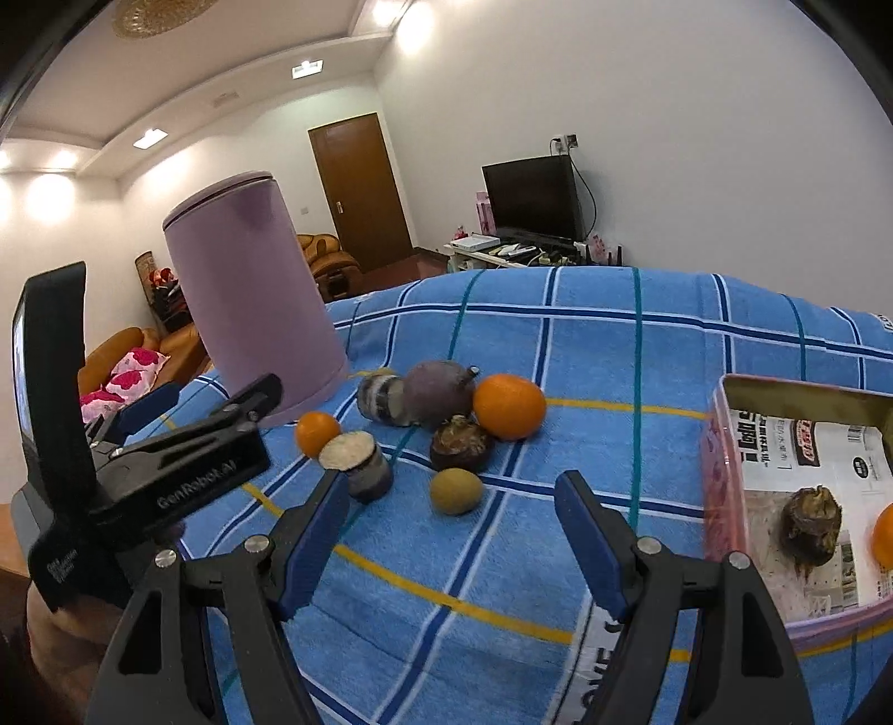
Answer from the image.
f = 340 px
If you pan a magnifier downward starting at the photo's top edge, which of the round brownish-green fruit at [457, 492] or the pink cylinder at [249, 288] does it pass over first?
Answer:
the pink cylinder
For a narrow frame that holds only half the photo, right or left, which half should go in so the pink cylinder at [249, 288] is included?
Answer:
left
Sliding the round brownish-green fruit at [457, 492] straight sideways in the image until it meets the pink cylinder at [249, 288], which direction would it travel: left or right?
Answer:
left
